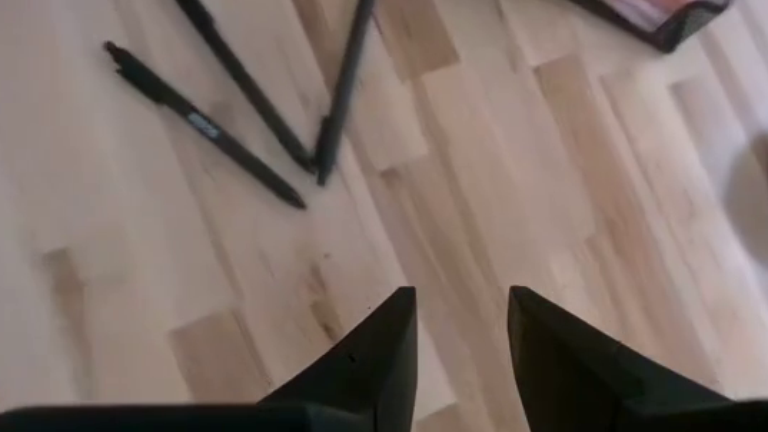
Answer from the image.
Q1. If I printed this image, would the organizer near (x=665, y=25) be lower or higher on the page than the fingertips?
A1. The organizer near (x=665, y=25) is higher in the image.

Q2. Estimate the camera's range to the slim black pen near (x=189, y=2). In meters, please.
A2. The camera is 0.269 m from the slim black pen near (x=189, y=2).

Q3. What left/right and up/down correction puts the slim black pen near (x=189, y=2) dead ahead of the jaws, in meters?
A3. 0.149 m left and 0.082 m up.

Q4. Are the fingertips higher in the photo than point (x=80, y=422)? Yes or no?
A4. Yes.

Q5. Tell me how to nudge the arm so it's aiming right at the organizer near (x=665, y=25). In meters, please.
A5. Move 0.150 m right and 0.071 m up.

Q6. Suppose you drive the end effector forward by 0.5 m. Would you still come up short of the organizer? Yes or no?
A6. No.

